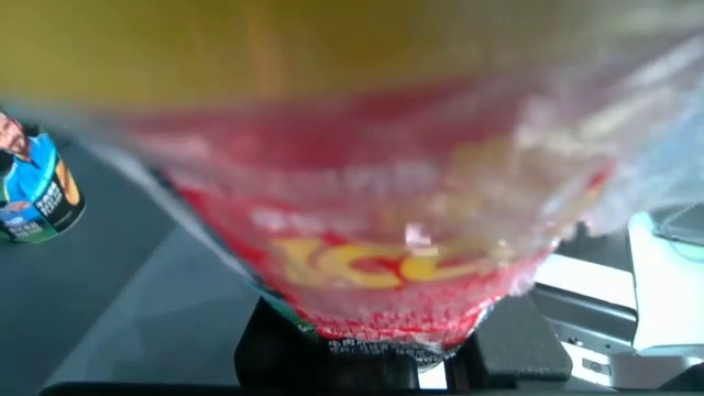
Input: i need the depth for the surface at <127, 361>
Use centimeters.
Output: 19.9
Input: Depth estimate for the surface at <69, 337>, please. Use centimeters.
Output: 19.8
Input: At what distance from the camera does the surface at <119, 281> appear (centimeters)?
Output: 22.3
Input: What's the range from the camera to the surface at <67, 339> (centimeters)?
Output: 19.7
